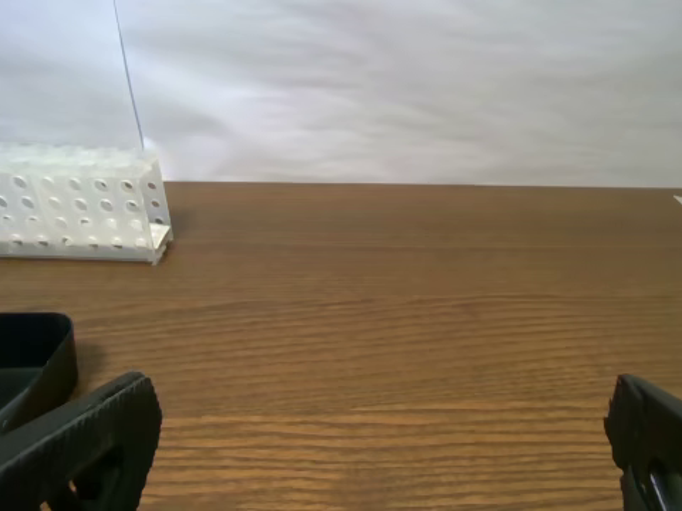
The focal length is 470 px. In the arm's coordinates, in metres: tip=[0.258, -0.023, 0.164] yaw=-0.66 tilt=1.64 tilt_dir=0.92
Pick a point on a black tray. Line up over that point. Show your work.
Black tray: at (9, 349)
Spot straight below the gripper: below the picture
Offset right in the picture ≈ -0.253 m
Offset up in the picture ≈ 0.147 m
Picture right, in the arm's axes = (cos(yaw), sin(yaw)) = (cos(-0.66), sin(-0.66)) = (0.790, -0.613)
Picture up, in the arm's axes = (-sin(yaw), cos(yaw)) = (0.613, 0.790)
Move = offset right * picture right + offset up * picture up = -0.253 * (0.790, -0.613) + 0.147 * (0.613, 0.790) = (-0.110, 0.271) m
Goal = tip + move = (0.258, -0.023) + (-0.110, 0.271) = (0.148, 0.248) m
Length of the move = sqrt((-0.110)^2 + 0.271^2) = 0.292 m
Lined up to begin with (within 0.02 m)? 0.292 >= 0.02, so no
